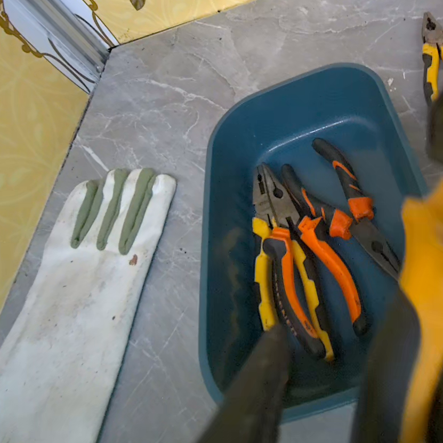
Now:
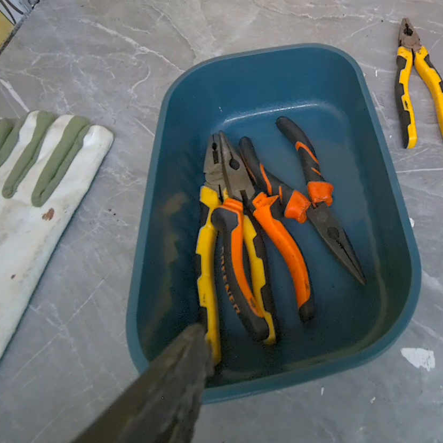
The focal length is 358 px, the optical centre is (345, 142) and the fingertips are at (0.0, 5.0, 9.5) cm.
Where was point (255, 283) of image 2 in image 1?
[309, 305]
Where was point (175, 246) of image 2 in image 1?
[236, 277]
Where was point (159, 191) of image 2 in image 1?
[216, 228]
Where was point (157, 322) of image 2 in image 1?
[227, 353]
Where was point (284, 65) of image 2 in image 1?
[311, 89]
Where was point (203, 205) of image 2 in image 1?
[256, 235]
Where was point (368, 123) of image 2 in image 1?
[394, 133]
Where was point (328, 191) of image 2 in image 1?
[368, 205]
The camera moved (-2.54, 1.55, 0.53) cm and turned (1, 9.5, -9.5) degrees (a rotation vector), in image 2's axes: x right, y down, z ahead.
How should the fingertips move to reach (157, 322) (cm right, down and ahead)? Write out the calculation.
Same point in image 1: (227, 353)
Lens distortion: small, but non-square pixels can throw off triangulation
Estimated depth: about 20.9 cm
Right of the camera: about -11.0 cm
Down from the camera: about 9.9 cm
From the fingertips = (right, down, depth) - fingertips = (-11.0, 9.9, 20.9) - (0.0, 5.0, 9.5) = (-11.0, 4.9, 11.4) cm
Between the fingers? no
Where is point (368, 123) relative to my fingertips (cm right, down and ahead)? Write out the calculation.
Same point in image 1: (394, 133)
Lens distortion: small
Without the rotation = (394, 133) rotated by (-1, -9.5, 9.5) degrees = (335, 143)
Shift in x = 335 - 368 = -33 px
Pixels from centre = 335 - 345 = -10 px
Depth = (focal length * move right - pixels from centre * move ahead) / shift = (358 * (-2.54) - (-10) * 0.53) / (-33) = (-909.32 - (-5.3)) / (-33) = -904.02 / (-33) = 27.4 cm
Right of the camera = (x - centre x) * depth / focal length = (368 - 345) * 27.4 / 358 = 1.8 cm
Down from the camera = (y - centre y) * depth / focal length = (123 - 142) * 27.4 / 358 = -1.5 cm
From the fingertips = (right, down, depth) - fingertips = (1.8, -1.5, 27.4) - (0.0, 5.0, 9.5) = (1.8, -6.5, 17.9) cm
Between the fingers? no
